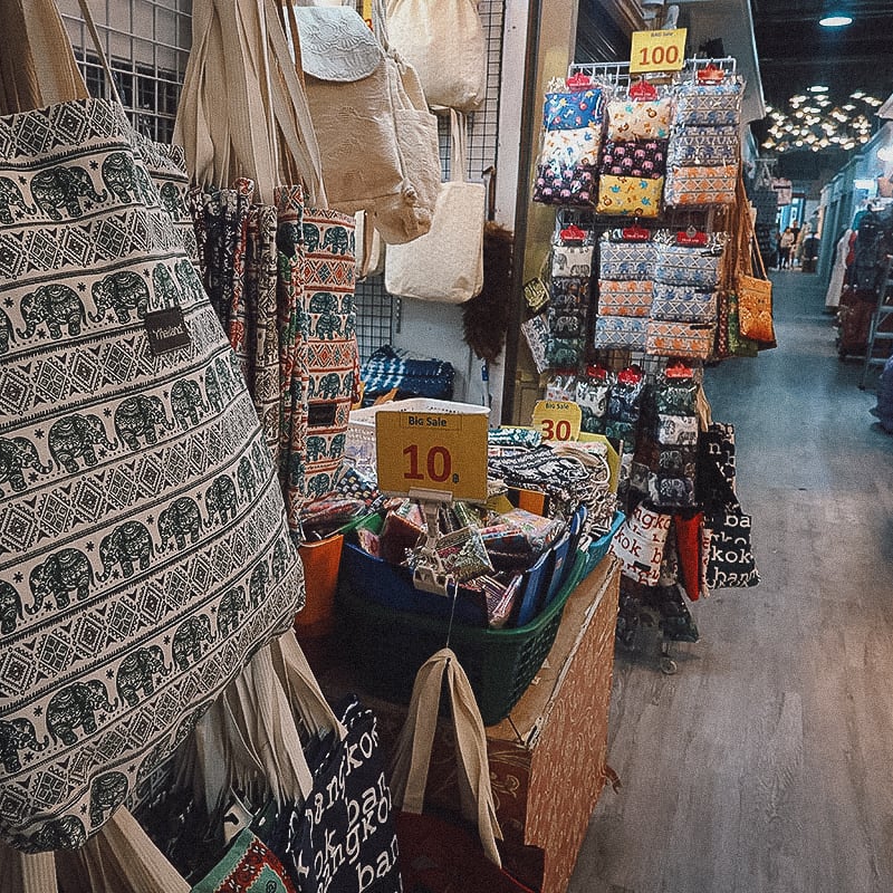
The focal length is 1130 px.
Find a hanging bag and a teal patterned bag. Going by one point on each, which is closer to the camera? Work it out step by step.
Hanging bag: pixel (445, 240), depth ≈ 186.2 cm
Teal patterned bag: pixel (42, 437), depth ≈ 62.0 cm
Comparison: 62.0 < 186.2
Answer: teal patterned bag
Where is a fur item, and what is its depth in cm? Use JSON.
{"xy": [492, 295], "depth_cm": 199.2}
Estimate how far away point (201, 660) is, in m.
0.663
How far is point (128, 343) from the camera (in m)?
0.643
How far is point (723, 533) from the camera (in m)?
1.961
